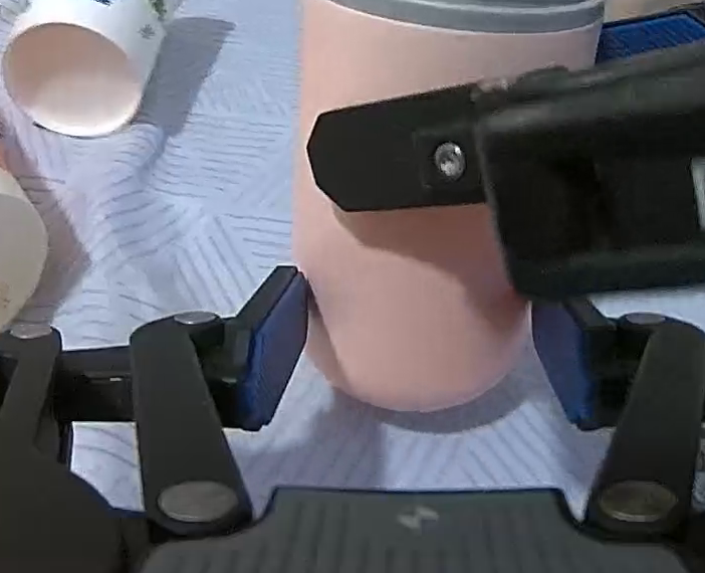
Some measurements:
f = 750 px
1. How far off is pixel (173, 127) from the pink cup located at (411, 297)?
16.3 centimeters
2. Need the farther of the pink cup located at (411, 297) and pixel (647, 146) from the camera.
the pink cup located at (411, 297)
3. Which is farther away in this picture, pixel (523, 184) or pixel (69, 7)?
pixel (69, 7)
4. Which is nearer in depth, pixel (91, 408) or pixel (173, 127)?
pixel (91, 408)
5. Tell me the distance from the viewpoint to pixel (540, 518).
6.5 centimeters
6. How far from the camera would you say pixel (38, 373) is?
9.1 centimeters
